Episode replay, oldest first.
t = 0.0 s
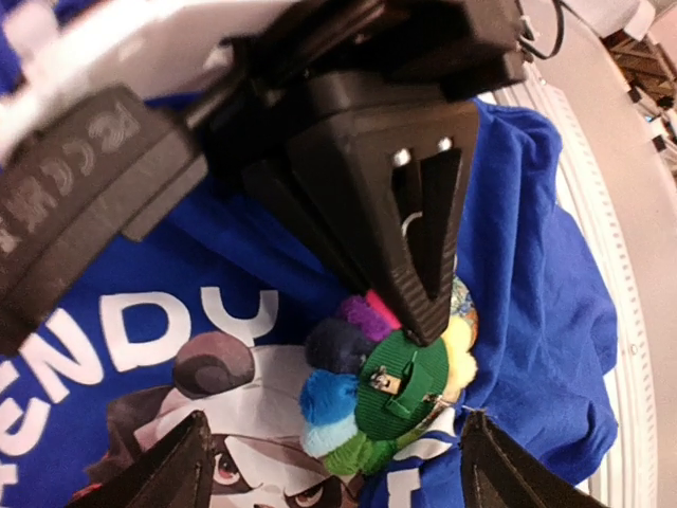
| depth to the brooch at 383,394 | 10.4 cm |
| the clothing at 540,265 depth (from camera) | 15.3 cm |
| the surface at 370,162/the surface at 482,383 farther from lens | the surface at 482,383 |
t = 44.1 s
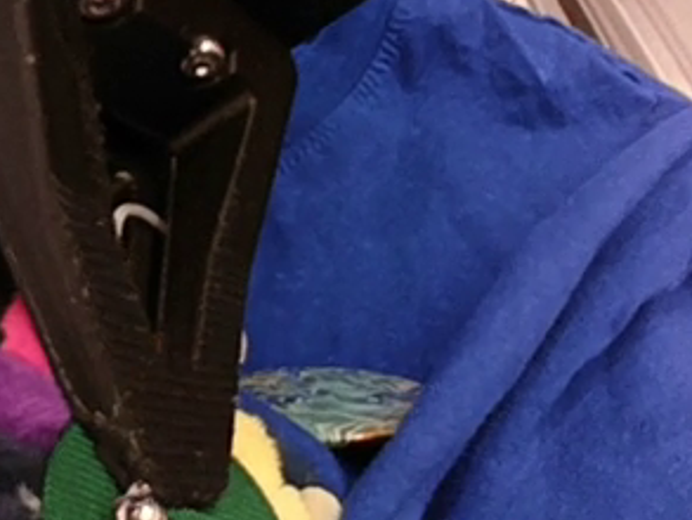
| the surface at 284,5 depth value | 12.7 cm |
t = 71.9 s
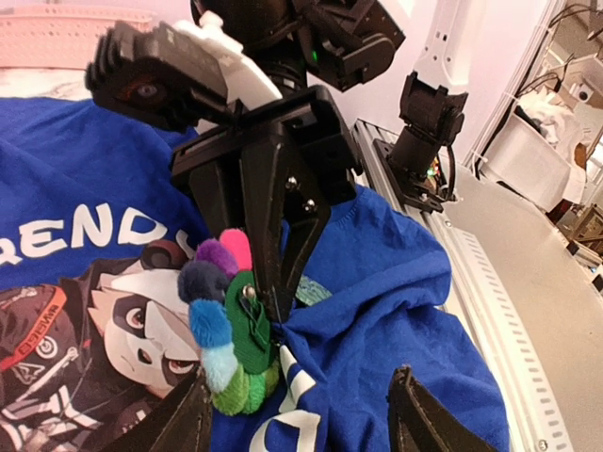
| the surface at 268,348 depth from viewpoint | 12.5 cm |
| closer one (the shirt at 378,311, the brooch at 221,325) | the brooch |
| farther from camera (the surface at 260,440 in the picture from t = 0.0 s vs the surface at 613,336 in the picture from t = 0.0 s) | the surface at 613,336 in the picture from t = 0.0 s |
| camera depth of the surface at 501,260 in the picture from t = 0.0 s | 14.8 cm |
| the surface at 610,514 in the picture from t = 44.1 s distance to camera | 14.1 cm |
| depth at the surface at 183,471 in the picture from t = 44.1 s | 8.1 cm |
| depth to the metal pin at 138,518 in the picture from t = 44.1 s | 7.2 cm |
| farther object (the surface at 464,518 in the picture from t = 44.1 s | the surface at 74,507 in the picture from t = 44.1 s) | the surface at 464,518 in the picture from t = 44.1 s |
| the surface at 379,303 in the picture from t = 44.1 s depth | 17.0 cm |
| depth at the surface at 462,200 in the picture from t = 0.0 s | 10.9 cm |
